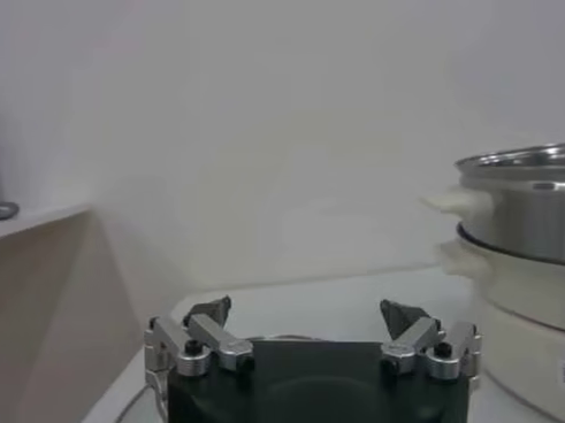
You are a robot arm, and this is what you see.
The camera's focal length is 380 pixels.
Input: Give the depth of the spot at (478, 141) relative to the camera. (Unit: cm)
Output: 68 cm
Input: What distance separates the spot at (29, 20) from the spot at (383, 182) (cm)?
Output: 74 cm
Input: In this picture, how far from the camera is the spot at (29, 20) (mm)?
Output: 727 mm
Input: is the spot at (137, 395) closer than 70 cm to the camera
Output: yes
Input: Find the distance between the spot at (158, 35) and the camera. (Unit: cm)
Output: 71 cm
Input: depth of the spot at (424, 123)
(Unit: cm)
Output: 68 cm
